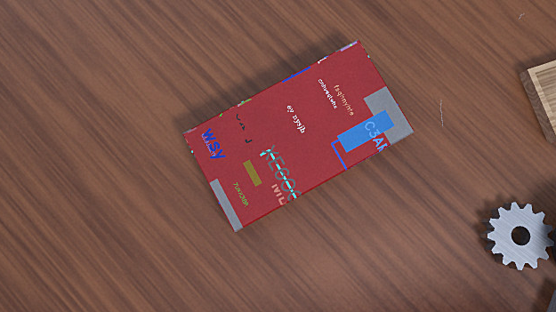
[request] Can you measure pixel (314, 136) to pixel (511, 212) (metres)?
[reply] 0.141 m
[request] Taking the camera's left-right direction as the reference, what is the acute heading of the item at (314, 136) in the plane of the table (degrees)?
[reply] 29°
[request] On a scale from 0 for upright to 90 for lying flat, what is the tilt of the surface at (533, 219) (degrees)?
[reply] 89°
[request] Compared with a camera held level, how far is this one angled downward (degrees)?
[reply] 83°
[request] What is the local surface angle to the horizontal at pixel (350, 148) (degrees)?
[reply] 0°
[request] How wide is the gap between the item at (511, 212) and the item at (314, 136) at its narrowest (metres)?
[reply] 0.075 m
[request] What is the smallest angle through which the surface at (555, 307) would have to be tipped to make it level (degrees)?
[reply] 90°
